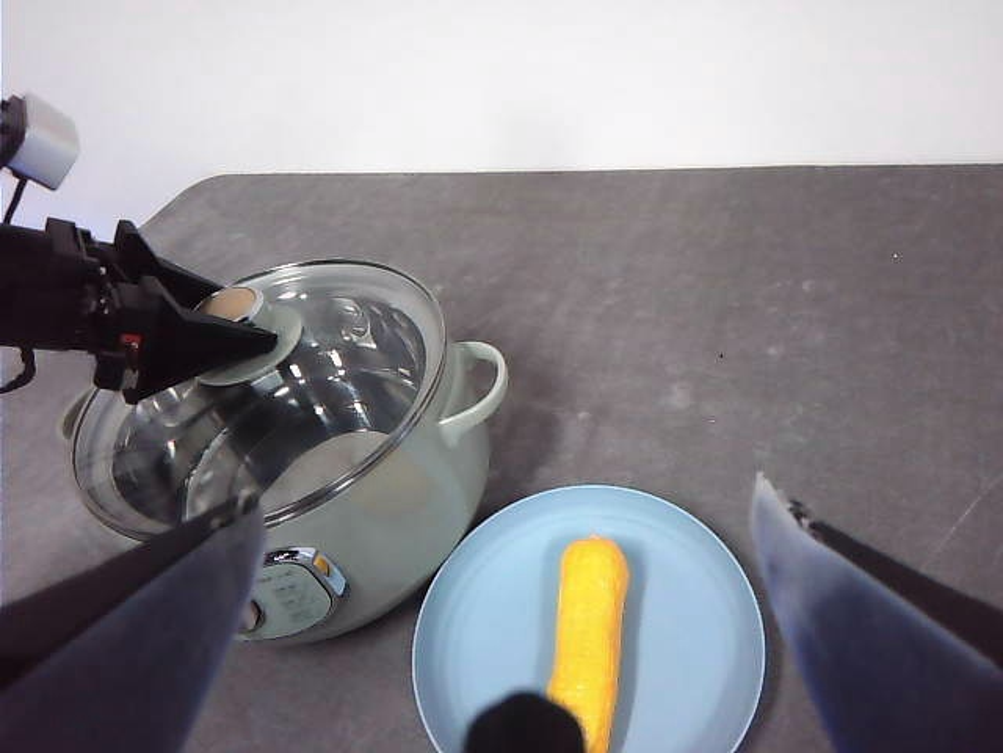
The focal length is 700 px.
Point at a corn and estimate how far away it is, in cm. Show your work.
Pixel: (593, 563)
Opposite edges: (556, 640), (620, 647)
Size in pixels = √((620 - 556)² + (647 - 640)²) = 64 px
True size ≈ 3.5 cm
Distance = focal length × true size / size in pixels = 700 × 3.5 / 64 = 38.3 cm
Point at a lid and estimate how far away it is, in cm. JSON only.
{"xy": [284, 427], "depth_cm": 51.9}
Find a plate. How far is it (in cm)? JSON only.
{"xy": [695, 642], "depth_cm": 40.1}
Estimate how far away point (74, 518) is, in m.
0.58
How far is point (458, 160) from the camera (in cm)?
86.2
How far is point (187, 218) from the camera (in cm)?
93.8
